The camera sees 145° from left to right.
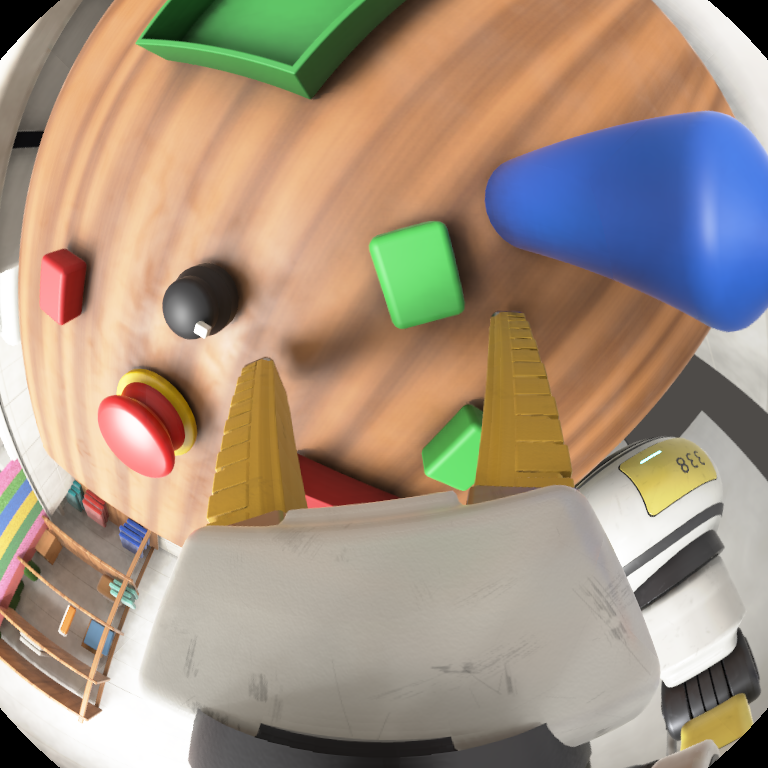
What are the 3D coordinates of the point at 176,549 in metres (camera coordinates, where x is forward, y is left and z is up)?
(2.010, 1.885, -1.504)

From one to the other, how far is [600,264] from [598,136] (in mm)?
41

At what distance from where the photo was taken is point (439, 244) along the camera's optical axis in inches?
4.94

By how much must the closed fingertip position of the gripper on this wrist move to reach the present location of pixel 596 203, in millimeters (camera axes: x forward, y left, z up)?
(-112, -57, 31)

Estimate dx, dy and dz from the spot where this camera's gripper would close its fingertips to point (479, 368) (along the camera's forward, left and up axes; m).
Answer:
(0.022, -0.063, -0.006)

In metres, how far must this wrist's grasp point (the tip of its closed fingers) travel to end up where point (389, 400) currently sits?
0.044

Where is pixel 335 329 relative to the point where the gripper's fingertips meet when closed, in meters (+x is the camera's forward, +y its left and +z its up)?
(0.008, 0.028, 0.016)

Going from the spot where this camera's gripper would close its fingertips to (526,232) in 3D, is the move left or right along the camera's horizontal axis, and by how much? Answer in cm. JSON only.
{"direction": "right", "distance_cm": 6.2}

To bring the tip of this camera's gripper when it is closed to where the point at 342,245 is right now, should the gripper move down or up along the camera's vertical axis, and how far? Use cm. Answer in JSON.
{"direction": "up", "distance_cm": 5.8}

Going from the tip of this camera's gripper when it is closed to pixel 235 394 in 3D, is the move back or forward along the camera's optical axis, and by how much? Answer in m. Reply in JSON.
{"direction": "back", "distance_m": 0.038}

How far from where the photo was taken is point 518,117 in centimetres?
10.9

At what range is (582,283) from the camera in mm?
158

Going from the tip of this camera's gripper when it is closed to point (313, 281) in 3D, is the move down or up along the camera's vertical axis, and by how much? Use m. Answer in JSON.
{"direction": "up", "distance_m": 0.041}

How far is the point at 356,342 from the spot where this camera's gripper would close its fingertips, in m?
0.022

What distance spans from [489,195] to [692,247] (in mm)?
121

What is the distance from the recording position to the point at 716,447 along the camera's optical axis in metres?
1.084

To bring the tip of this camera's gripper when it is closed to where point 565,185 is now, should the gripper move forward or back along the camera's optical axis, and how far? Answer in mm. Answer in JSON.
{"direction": "back", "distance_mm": 101}

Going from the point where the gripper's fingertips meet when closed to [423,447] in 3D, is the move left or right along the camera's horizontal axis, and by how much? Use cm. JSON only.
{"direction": "right", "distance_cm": 3.0}

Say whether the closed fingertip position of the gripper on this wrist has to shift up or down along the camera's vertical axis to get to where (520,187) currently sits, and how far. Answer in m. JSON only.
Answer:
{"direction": "up", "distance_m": 0.063}

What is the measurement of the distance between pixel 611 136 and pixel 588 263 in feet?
0.148
